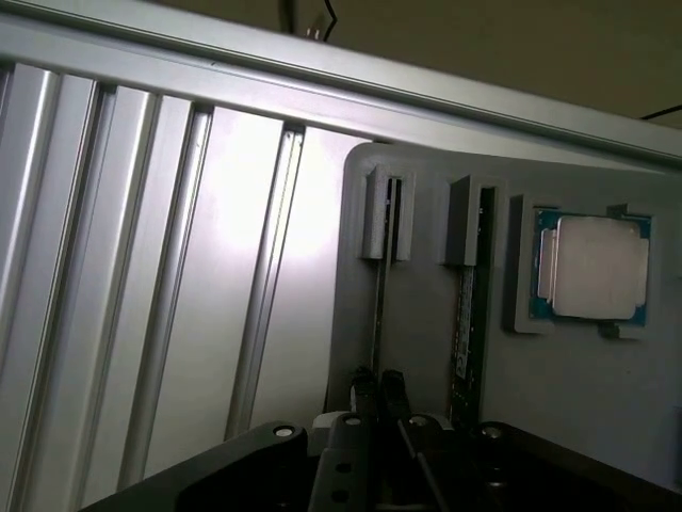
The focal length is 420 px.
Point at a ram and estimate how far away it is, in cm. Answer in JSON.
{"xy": [380, 309], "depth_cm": 17.3}
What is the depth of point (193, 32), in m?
0.176
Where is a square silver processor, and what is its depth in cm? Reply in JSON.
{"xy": [594, 268], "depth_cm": 17.4}
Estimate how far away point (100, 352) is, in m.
0.170
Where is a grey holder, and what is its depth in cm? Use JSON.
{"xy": [426, 341], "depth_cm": 17.9}
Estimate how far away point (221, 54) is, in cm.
18.0
